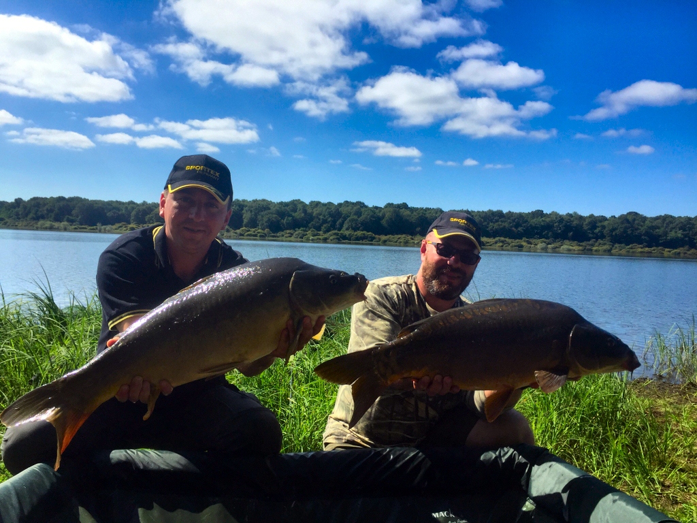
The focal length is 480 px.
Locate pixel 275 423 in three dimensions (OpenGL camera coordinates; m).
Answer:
(-0.38, -0.83, -2.44)

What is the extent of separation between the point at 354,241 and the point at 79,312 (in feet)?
50.1

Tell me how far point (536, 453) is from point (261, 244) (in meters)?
17.5

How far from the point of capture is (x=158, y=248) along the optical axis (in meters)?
2.42

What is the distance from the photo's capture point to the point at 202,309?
1.81 m

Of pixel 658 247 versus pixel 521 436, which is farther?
pixel 658 247

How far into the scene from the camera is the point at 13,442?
2.13m

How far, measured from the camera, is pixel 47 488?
189cm

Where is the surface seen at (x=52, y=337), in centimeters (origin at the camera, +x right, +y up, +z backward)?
(-297, -76, -476)

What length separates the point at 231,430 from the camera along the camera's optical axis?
7.75 ft

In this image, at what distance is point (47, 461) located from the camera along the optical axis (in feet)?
6.95

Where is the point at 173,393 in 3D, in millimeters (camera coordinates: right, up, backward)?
(-888, -668, -2408)

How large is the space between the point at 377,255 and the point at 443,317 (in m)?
14.8

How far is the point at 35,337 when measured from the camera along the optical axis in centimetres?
445

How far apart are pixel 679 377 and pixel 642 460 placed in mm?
4079

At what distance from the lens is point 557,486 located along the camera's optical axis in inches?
81.6

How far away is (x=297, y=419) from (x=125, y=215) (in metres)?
22.4

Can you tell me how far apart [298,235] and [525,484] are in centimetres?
1885

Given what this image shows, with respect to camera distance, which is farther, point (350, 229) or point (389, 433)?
point (350, 229)

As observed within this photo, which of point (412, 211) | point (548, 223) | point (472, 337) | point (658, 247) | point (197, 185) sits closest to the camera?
point (472, 337)

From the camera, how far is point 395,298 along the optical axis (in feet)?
8.80

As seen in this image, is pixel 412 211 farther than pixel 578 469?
Yes

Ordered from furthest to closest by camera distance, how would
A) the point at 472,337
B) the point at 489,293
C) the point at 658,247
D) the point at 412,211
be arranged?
the point at 658,247, the point at 412,211, the point at 489,293, the point at 472,337
